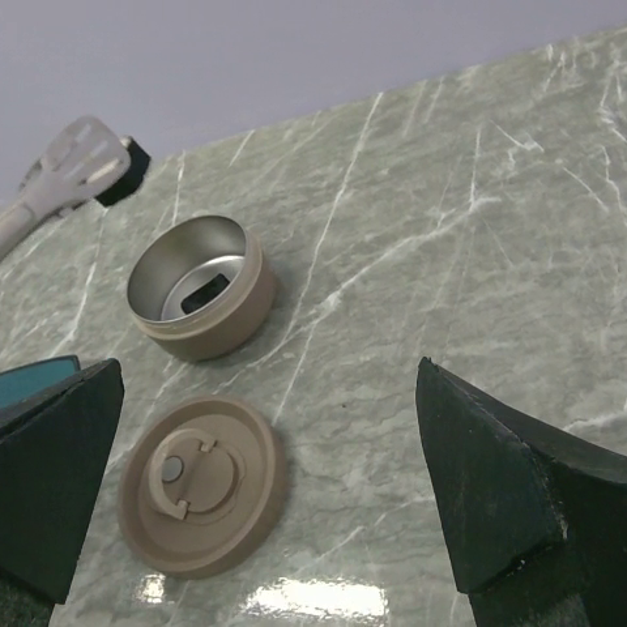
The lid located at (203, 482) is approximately 11.1cm in width.
